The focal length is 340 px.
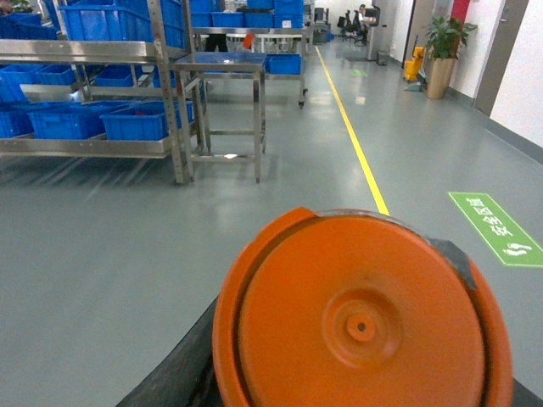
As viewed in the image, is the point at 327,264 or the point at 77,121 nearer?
the point at 327,264

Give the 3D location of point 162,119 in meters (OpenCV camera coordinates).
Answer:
(-0.724, -0.575, 2.131)

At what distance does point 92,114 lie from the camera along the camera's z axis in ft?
7.147

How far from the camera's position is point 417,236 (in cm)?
7.2

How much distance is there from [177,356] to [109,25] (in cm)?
212.9

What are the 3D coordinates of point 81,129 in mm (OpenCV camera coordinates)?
(-1217, -512, 2104)

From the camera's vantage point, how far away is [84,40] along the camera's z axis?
1.789 metres

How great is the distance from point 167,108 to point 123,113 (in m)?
0.426

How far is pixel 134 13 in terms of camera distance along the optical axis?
1821mm

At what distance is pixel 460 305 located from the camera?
70 mm

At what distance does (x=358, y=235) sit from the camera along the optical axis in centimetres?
7.2

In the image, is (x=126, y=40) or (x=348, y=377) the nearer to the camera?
(x=348, y=377)

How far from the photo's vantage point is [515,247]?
1821 millimetres

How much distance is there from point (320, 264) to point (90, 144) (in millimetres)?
2362

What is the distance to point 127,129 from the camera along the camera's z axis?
2.068 m

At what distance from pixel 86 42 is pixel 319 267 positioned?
217.6 centimetres

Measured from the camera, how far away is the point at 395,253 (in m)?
0.072

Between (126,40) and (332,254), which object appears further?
(126,40)

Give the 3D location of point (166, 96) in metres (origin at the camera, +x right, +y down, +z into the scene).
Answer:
(-0.662, -0.687, 2.022)

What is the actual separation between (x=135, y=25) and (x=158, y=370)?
2.207m

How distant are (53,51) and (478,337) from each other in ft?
7.551
